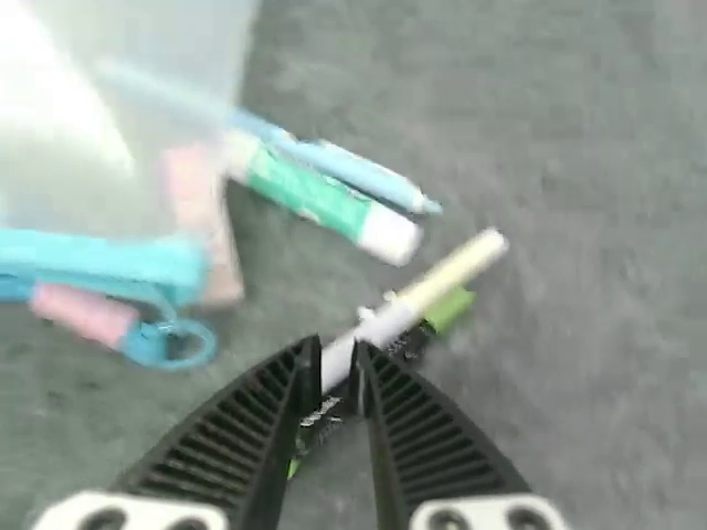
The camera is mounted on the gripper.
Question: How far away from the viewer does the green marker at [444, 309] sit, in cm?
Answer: About 20.4 centimetres from the camera.

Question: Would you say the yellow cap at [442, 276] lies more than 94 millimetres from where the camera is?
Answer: yep

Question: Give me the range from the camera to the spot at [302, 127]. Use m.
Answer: Estimated at 0.213 metres.

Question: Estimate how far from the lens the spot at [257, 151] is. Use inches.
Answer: Close to 7.4 inches.

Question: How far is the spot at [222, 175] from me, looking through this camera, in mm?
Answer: Close to 196 millimetres.

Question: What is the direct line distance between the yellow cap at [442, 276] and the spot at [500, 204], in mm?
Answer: Around 56 millimetres, point to point.

